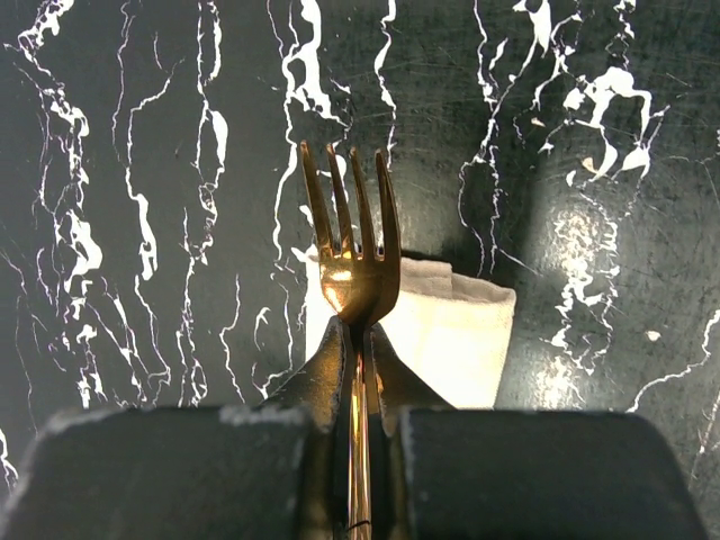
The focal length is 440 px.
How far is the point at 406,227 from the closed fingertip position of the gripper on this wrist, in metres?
0.08

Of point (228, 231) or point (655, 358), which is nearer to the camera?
point (655, 358)

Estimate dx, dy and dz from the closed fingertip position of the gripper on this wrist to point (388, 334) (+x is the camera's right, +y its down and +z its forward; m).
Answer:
(0.012, 0.007, 0.044)

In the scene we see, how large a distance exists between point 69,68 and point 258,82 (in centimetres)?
12.8

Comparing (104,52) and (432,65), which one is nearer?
(432,65)

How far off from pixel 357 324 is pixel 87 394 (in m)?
0.28

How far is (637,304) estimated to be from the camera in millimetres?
184

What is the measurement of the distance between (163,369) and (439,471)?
0.29 metres

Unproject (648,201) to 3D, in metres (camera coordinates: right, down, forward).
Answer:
(0.113, -0.029, 0.174)

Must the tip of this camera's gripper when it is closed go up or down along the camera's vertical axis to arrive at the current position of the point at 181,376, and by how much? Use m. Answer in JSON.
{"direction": "down", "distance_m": 0.046}

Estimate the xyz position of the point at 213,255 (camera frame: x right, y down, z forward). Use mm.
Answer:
(-87, -11, 252)

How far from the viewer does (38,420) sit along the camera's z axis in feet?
1.14

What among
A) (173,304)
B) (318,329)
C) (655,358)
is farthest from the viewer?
(173,304)

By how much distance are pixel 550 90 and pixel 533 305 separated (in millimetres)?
91

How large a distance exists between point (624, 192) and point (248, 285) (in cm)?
18.9

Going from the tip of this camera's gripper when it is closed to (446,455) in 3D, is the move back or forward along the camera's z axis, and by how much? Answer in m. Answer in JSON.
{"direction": "back", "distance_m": 0.117}

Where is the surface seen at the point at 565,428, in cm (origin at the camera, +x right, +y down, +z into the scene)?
(1.5, 1.2, 3.3)

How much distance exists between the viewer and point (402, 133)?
0.657 ft

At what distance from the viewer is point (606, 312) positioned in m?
0.19

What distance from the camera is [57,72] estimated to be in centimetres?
25.8

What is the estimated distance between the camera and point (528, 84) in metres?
0.18

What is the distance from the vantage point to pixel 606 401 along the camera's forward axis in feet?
0.65

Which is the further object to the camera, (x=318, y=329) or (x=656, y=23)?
(x=318, y=329)

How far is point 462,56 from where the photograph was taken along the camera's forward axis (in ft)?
0.60

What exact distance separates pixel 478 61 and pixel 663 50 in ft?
0.22

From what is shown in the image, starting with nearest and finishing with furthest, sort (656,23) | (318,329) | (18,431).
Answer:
1. (656,23)
2. (318,329)
3. (18,431)

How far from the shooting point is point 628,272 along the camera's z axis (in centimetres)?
18.3
